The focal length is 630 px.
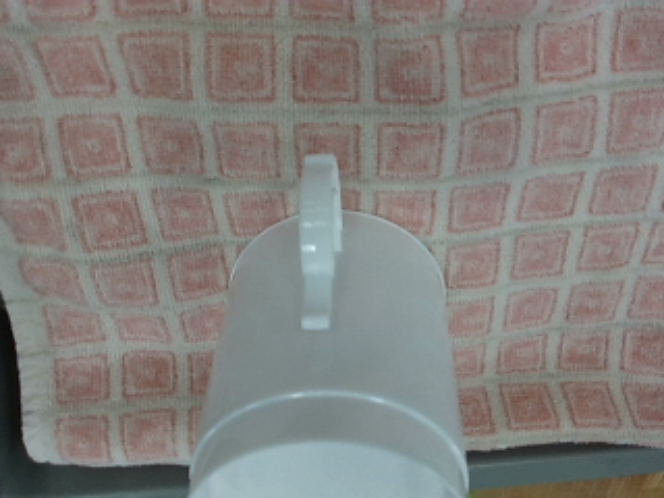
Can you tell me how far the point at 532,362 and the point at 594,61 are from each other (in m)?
0.111

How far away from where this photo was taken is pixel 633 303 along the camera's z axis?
8.72 inches

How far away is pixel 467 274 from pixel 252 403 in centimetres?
9.4

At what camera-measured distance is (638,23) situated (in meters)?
0.169

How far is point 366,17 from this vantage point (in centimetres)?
16.0

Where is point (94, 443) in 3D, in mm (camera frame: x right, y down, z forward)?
(-85, 67, 218)

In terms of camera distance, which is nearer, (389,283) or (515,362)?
(389,283)

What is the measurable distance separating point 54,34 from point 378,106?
0.085 m

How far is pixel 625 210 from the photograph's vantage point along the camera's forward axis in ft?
0.652

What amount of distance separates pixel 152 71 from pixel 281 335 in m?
0.079

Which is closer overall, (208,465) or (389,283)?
(208,465)

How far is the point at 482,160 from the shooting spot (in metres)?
0.180

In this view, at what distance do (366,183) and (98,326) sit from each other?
10.6 cm

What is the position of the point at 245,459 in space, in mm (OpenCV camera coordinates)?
(-20, 44, 132)

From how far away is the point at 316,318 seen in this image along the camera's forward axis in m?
0.141

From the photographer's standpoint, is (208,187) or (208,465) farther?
(208,187)

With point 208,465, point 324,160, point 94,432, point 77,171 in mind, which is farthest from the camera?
point 94,432

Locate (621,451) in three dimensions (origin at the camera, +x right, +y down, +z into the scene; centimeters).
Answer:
(10.2, 7.5, 23.5)

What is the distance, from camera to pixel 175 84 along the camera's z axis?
170 millimetres

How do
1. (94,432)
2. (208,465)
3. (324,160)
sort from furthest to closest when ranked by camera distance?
(94,432) → (324,160) → (208,465)

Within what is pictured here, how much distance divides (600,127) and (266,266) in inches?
4.04

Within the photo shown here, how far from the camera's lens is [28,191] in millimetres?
183

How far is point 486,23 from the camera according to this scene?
0.162m
